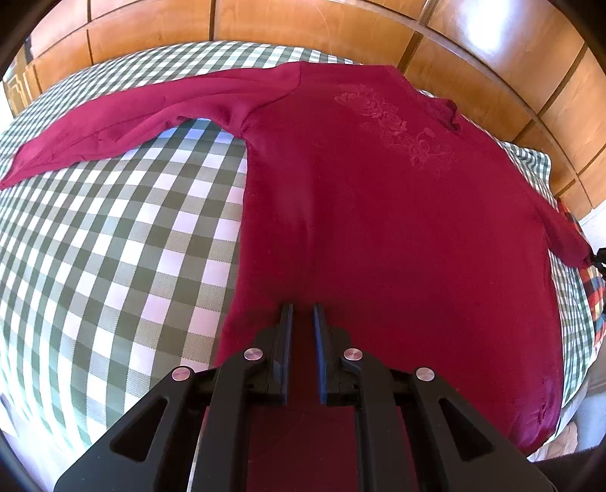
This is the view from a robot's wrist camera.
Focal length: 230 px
> Where along the depth axis is the green-checked cover at (114, 235), counting from the camera (centimetres)? Tell me briefly.
I'd say 10.9 centimeters.
> What depth would a depth sensor at the camera report for the spot at (437, 329) (centimetres)? Tell me briefly.
The spot at (437, 329) sits about 11.8 centimeters away.
> Which of the spot at (309, 178) or the spot at (491, 161) is the shorter distance from the camera? Tell me briefly.
That would be the spot at (309, 178).
